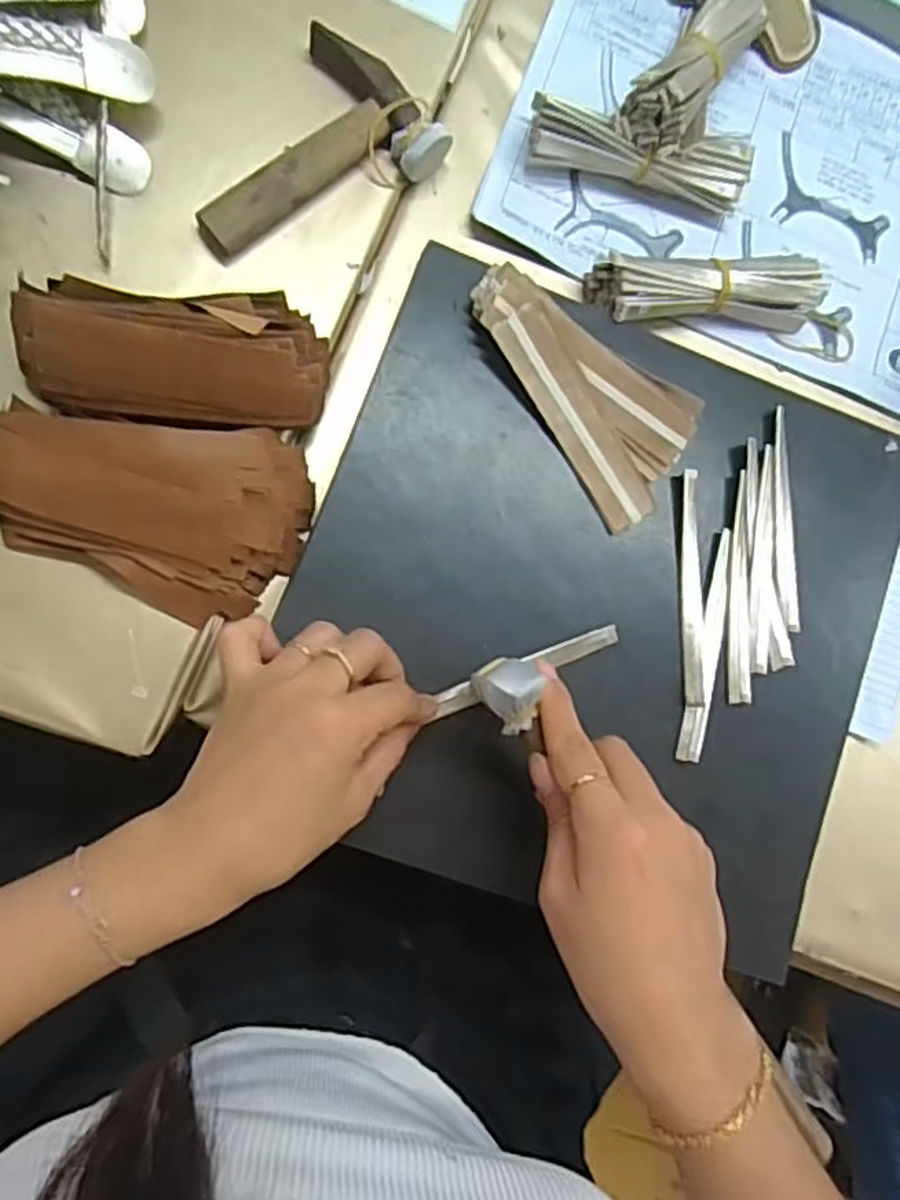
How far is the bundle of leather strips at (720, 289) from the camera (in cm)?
44.7
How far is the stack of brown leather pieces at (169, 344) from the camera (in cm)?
38.6
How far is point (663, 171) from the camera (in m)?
0.432
